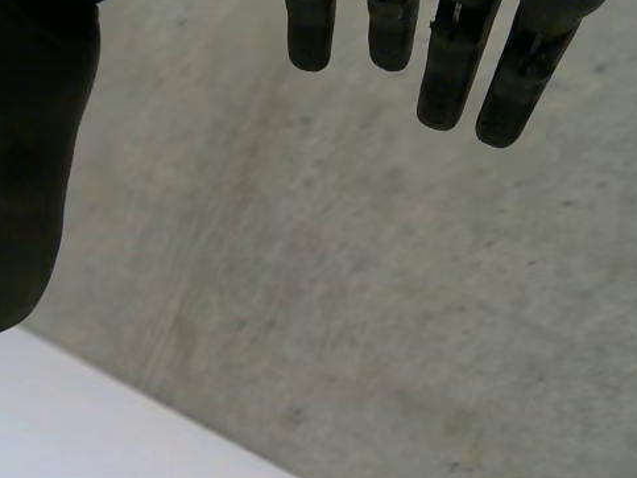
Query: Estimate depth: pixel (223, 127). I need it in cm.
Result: 67.9 centimetres.
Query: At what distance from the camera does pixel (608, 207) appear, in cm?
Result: 60.0 centimetres.
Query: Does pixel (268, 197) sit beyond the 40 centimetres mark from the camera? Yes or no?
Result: Yes.
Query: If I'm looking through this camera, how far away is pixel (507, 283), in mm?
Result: 619 millimetres.
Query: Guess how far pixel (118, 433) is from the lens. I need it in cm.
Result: 58.5 centimetres.
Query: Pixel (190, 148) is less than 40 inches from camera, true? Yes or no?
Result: Yes.
